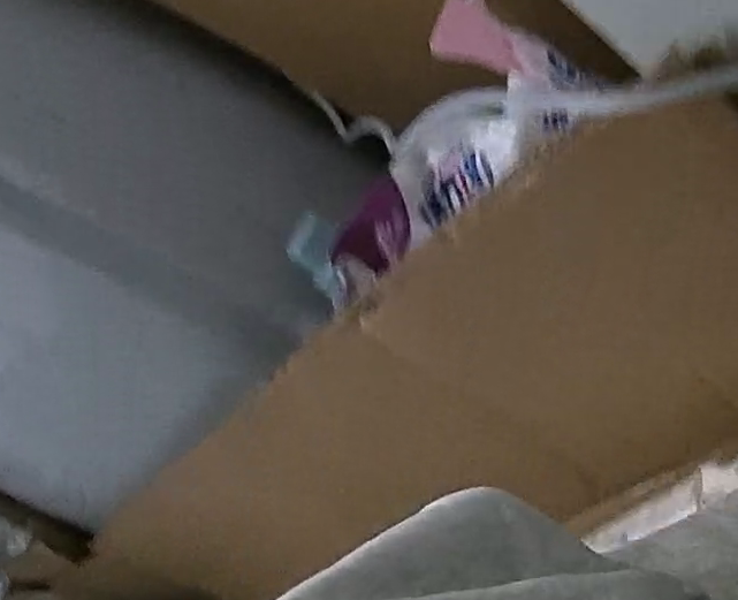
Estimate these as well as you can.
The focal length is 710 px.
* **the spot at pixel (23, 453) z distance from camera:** 64.2cm.
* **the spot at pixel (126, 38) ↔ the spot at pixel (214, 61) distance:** 8.6cm.
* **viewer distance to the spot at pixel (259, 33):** 59.1cm.
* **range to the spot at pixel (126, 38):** 60.0cm.
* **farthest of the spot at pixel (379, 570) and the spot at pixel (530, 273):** The spot at pixel (530, 273).
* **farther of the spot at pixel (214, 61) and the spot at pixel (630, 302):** The spot at pixel (214, 61).
